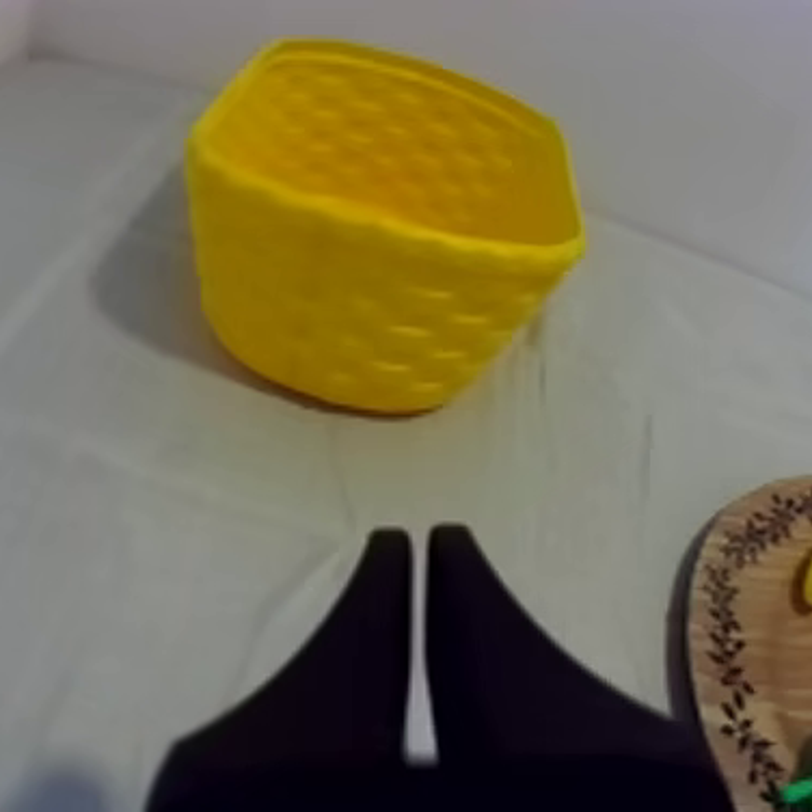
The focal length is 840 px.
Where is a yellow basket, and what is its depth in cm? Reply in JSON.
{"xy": [389, 238], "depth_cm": 34.2}
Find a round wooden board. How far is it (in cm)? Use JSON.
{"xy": [793, 666], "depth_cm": 36.7}
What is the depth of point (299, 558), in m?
0.355
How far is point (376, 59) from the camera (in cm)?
50.9
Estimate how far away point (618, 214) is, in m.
0.704
